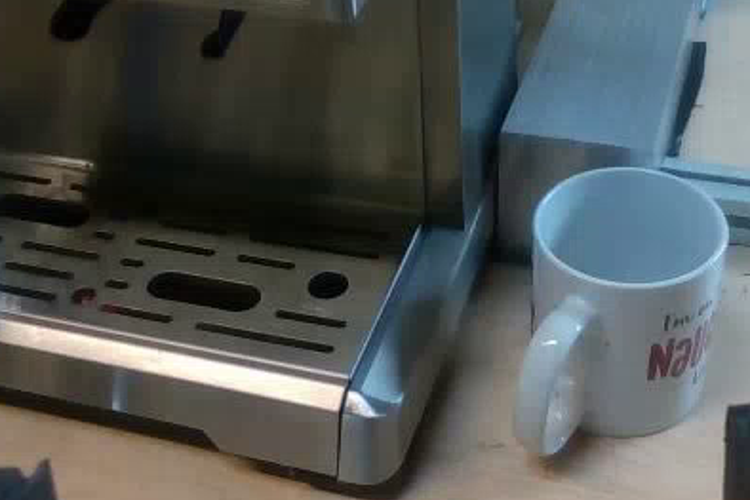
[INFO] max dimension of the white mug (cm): 12.0
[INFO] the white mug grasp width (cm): 7.5
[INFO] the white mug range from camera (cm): 54.1
